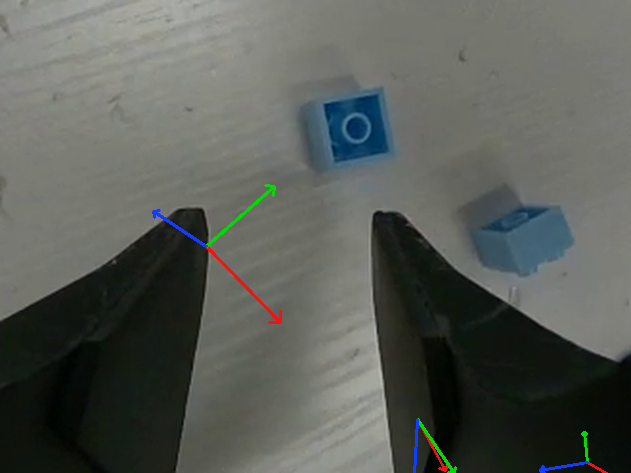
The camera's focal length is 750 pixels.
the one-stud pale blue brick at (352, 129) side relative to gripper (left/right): right
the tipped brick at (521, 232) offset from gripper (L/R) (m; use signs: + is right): 0.05
